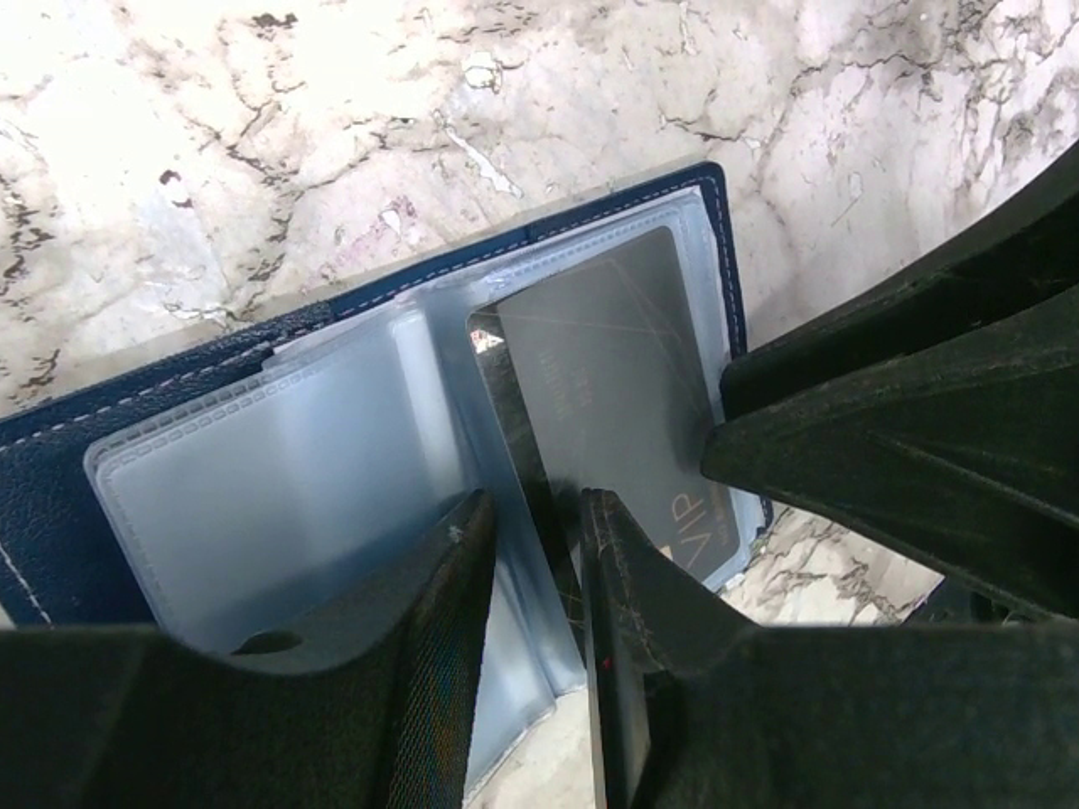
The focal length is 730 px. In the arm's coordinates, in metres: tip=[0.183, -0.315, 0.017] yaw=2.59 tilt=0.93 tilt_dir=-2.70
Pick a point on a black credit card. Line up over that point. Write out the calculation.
Black credit card: pixel (587, 346)
Spot straight below the gripper: (535, 504)
Offset right in the image ≈ 0.012 m
Offset up in the image ≈ 0.032 m
Image right, in the arm's axes = (cos(yaw), sin(yaw)) = (cos(2.59), sin(2.59)) = (-0.852, 0.524)
Image up, in the arm's axes = (-sin(yaw), cos(yaw)) = (-0.524, -0.852)
Move = offset right * image right + offset up * image up = 0.012 * (-0.852, 0.524) + 0.032 * (-0.524, -0.852) = (-0.027, -0.021) m
Target = tip + move = (0.183, -0.315) + (-0.027, -0.021) = (0.156, -0.336) m
Length of the move = sqrt((-0.027)^2 + (-0.021)^2) = 0.034 m
Lined up before the move (within 0.02 m)? 0.034 >= 0.02, so no
